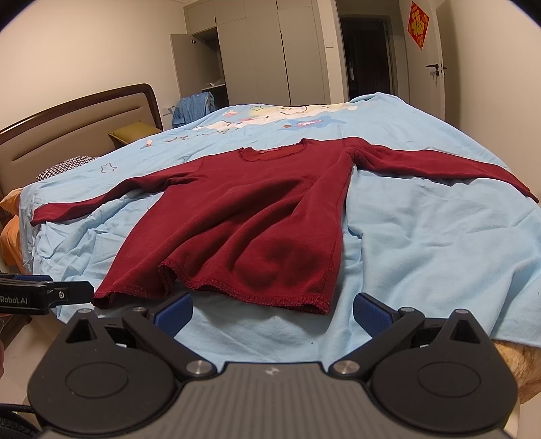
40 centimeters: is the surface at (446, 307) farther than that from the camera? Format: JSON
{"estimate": false}
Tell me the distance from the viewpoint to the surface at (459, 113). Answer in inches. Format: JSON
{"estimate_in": 67.2}
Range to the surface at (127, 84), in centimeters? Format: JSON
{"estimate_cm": 183.2}
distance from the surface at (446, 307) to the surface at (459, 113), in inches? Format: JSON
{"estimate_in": 101.3}
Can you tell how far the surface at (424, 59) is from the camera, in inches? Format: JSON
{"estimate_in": 62.3}
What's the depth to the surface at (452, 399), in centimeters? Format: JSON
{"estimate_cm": 3.6}
